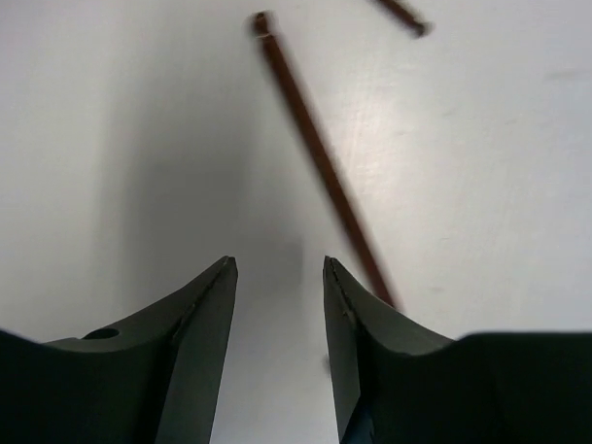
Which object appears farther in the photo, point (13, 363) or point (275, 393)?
point (275, 393)

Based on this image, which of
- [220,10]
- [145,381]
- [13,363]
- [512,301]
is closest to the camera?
[13,363]

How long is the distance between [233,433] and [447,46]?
0.743 feet

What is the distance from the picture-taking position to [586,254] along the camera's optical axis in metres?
0.195

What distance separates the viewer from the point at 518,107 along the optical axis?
180 millimetres

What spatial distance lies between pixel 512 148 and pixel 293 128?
10.7 cm

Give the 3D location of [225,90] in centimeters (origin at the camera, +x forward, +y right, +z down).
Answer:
(17.4, -3.3, -6.0)

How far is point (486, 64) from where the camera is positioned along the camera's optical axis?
0.176 metres

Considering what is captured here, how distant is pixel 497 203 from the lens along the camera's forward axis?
18.8 cm

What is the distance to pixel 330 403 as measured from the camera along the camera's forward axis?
207 millimetres

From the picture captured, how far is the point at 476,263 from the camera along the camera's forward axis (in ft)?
0.636

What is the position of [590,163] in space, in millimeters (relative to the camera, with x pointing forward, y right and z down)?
(186, 145, -29)

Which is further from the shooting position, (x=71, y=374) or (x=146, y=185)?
(x=146, y=185)

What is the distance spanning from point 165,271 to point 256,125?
8.5 centimetres

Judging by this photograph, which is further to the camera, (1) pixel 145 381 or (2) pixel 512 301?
(2) pixel 512 301

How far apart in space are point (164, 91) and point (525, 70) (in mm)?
168

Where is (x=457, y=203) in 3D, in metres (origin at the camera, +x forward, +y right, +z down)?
(0.188, 0.080, -0.009)

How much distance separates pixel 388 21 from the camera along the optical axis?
0.171 metres

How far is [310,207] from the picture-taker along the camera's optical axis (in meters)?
0.186

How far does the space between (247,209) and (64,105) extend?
0.316 ft

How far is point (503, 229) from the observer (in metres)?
0.191

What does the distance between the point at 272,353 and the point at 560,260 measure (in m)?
0.157

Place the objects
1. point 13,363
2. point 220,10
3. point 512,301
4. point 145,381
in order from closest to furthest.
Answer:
point 13,363
point 145,381
point 220,10
point 512,301
